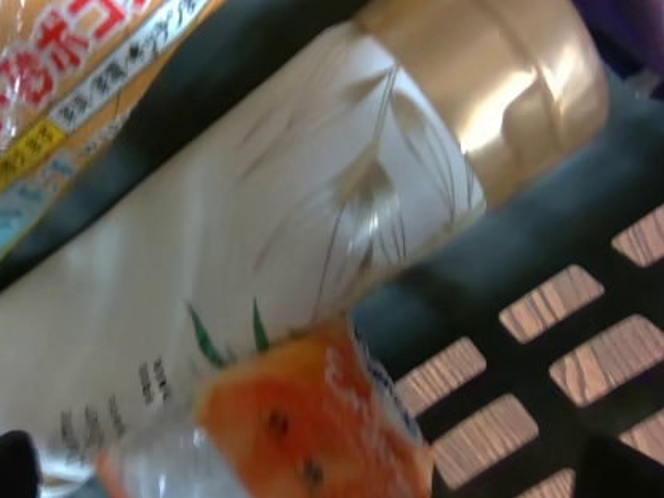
Estimate the camera's range to the snack bag near 274,473. Reply in plain English.
=> 7 centimetres or so.
